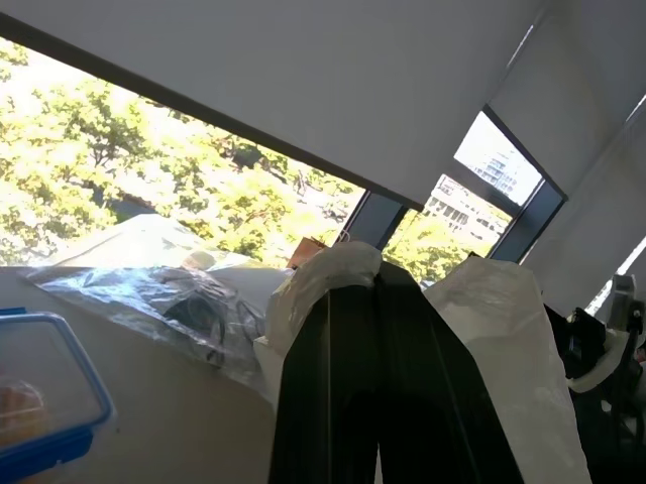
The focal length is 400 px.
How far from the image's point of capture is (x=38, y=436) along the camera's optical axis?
0.850ft

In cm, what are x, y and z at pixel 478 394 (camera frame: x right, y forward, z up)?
(2.4, 6.1, -2.4)

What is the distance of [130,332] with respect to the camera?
49.3 cm

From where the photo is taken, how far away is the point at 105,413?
0.298 meters

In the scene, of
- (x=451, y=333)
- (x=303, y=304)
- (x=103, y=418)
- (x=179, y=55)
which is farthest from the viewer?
(x=179, y=55)

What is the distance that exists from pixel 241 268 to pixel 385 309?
71.8 cm

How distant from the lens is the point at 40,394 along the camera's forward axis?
0.285 m

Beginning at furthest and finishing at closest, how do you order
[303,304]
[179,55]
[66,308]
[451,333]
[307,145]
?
[307,145] → [179,55] → [66,308] → [303,304] → [451,333]

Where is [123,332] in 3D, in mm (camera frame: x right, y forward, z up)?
(-246, 487, -111)

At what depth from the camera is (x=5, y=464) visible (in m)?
0.237

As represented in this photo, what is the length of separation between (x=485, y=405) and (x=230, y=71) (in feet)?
2.562

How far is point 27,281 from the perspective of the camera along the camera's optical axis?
0.494 metres

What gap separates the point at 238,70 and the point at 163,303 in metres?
0.452

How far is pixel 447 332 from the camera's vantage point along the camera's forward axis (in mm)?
69

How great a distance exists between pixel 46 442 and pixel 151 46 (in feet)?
1.929

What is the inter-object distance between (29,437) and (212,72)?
634 millimetres

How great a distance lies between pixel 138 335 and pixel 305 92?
60.4 centimetres

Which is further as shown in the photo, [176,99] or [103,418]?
[176,99]

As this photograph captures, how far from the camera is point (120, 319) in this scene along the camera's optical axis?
503mm

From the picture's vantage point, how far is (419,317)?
7.2 centimetres

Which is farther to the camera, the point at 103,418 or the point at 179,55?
the point at 179,55

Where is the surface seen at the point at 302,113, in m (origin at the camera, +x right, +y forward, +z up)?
(-0.046, 0.885, 0.289)

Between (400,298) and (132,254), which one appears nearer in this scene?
(400,298)
